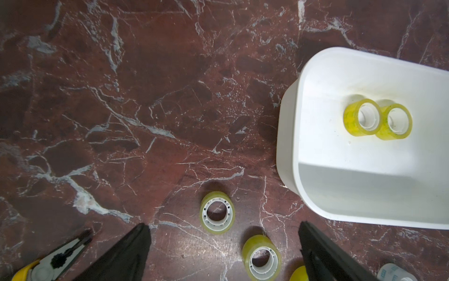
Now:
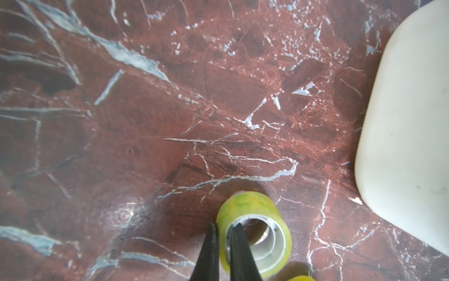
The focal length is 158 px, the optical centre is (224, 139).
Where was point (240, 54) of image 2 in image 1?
[206, 120]
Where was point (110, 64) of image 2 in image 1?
[151, 135]
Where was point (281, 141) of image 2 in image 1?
[233, 158]
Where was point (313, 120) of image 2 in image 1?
[249, 145]
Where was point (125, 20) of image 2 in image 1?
[156, 117]
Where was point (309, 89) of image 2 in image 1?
[244, 130]
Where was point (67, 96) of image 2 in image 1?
[135, 151]
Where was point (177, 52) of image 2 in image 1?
[178, 125]
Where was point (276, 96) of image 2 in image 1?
[227, 136]
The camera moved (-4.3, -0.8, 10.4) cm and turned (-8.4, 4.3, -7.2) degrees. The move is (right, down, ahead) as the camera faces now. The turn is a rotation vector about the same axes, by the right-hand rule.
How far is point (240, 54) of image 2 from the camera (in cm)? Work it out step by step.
In image 1: (206, 120)
Lens distortion: small, but non-square pixels can throw off triangulation
Estimated depth ≈ 9.5 cm
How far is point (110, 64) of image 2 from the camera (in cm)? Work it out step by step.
In image 1: (151, 135)
Lens distortion: small
Without the rotation = (151, 135) rotated by (8.4, -4.3, 7.2) degrees = (137, 100)
Shift in y = 100 - 64 = 36 px
Pixels from centre = 100 - 139 = -39 px
Depth = (focal length × move down - pixels from centre × move ahead) / shift = (158 × (-0.8) - (-39) × 10.4) / 36 = (-126.4 - (-405.6)) / 36 = 279.2 / 36 = 7.8 cm
